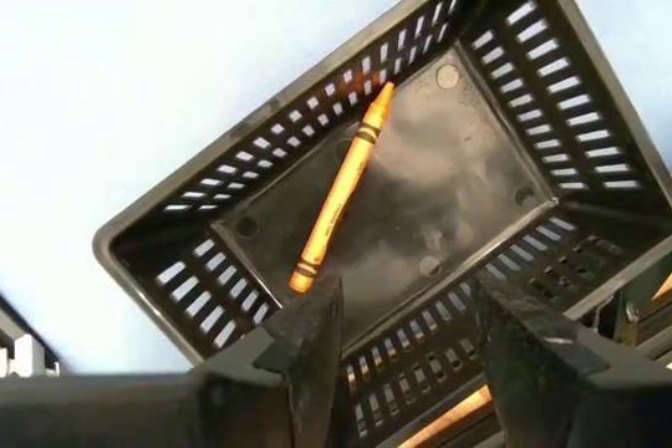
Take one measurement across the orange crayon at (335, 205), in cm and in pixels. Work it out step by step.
Actual size ≈ 9.3 cm
Endpoints: (297, 290), (391, 82)
Size in pixels = √((391 − 297)² + (290 − 82)²) = 228 px
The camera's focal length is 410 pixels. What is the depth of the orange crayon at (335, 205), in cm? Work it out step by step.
Distance from the camera = focal length × actual size ÷ size in pixels = 410 × 9.3 ÷ 228 = 16.7 cm
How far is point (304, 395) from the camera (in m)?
0.07
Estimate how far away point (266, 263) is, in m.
0.17
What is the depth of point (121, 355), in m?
0.18
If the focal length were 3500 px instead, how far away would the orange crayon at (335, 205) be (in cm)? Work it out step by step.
Distance from the camera = focal length × actual size ÷ size in pixels = 3500 × 9.3 ÷ 228 = 142.8 cm
